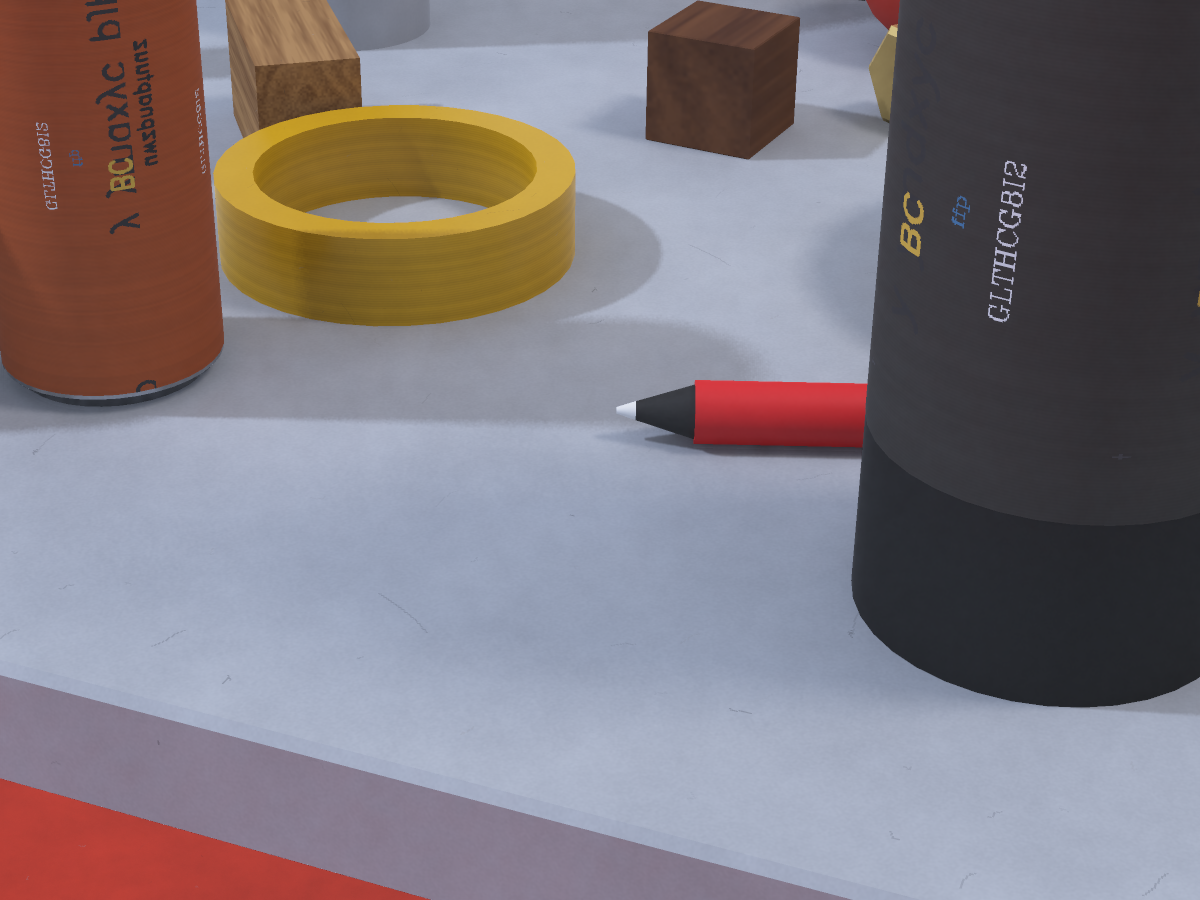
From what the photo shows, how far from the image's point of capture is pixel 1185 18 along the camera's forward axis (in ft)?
1.080

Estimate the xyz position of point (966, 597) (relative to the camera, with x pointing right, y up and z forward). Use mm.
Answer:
(68, -27, 390)

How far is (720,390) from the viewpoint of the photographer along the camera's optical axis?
18.66 inches

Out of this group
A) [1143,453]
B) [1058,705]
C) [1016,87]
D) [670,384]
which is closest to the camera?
[1016,87]

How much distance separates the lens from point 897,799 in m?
0.370

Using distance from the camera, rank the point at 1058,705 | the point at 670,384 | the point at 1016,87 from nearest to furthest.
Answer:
1. the point at 1016,87
2. the point at 1058,705
3. the point at 670,384

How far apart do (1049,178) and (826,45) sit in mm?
398

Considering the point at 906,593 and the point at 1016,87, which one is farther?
the point at 906,593

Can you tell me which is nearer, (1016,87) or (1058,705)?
(1016,87)

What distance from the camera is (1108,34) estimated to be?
13.07 inches

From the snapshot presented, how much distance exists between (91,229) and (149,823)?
116.8cm

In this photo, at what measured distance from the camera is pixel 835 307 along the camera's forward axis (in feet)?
1.792

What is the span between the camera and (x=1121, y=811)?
368mm

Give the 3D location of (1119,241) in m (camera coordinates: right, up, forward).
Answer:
(0.086, 0.035, 0.348)

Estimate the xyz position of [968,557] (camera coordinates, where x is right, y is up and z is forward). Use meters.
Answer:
(0.068, -0.020, 0.386)

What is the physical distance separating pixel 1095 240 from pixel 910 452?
5.8 cm

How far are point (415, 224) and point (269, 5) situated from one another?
147 millimetres

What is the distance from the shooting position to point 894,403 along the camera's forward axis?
38.9 centimetres

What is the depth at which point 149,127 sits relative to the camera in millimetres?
463

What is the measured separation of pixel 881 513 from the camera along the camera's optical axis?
40.3 centimetres

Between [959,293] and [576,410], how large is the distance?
147mm

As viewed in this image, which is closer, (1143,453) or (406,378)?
(1143,453)

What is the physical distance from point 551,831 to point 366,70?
39.4 cm
